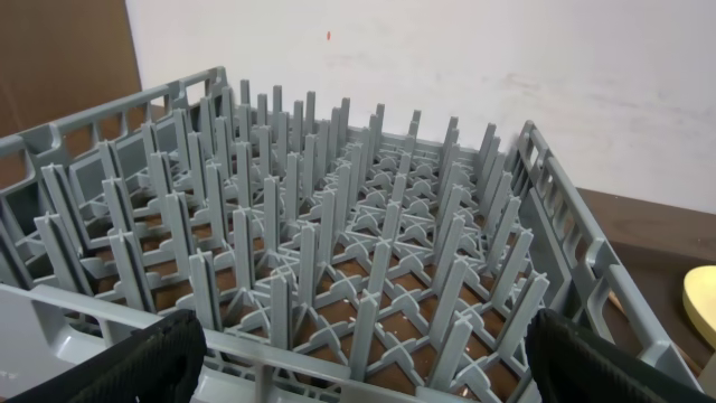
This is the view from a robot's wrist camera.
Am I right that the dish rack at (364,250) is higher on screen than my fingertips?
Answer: Yes.
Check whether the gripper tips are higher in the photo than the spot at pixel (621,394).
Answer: Yes.
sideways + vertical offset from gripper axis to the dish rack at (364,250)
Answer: 0.3cm to the right, 12.3cm down.
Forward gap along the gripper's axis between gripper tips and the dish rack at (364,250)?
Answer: 22.4cm.
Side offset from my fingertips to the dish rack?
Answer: 0.3cm to the right.
